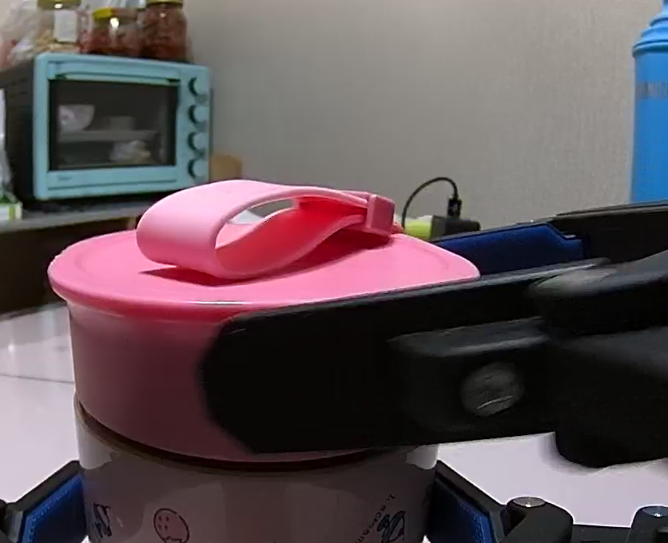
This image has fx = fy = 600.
What's nearer the camera in this picture, the spot at pixel <350, 536> or the spot at pixel <180, 98>? the spot at pixel <350, 536>
